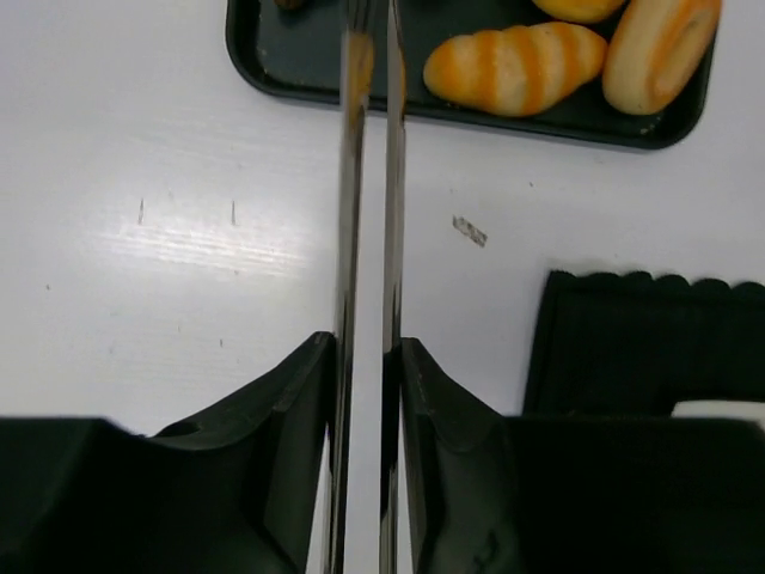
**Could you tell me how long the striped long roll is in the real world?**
126 mm

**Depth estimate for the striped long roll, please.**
309 mm

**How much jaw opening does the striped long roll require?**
58 mm

